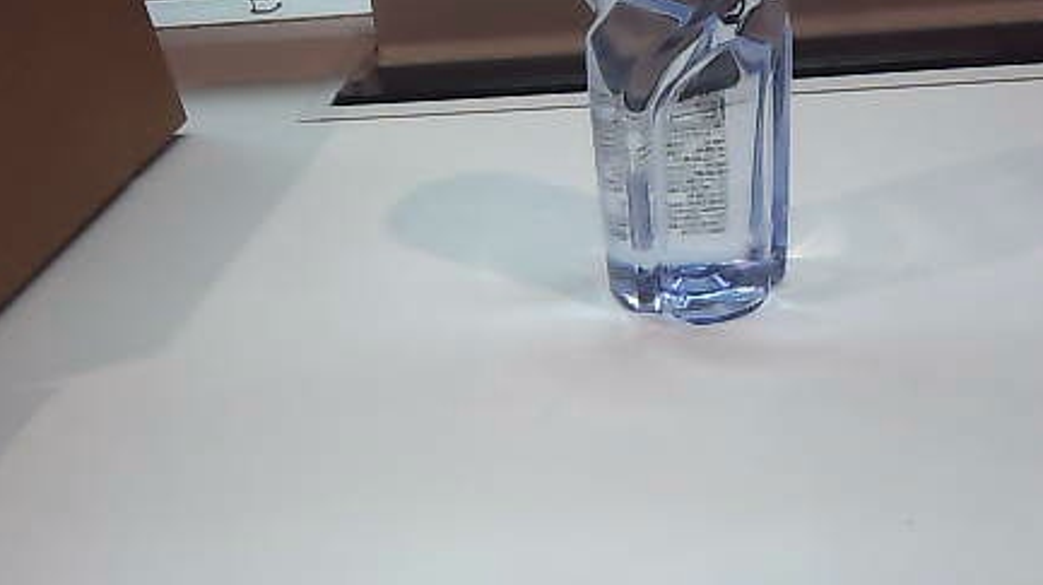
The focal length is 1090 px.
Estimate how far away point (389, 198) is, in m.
0.471
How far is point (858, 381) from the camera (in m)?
0.329
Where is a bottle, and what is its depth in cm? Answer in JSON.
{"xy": [692, 66], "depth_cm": 31.6}
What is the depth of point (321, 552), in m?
0.299
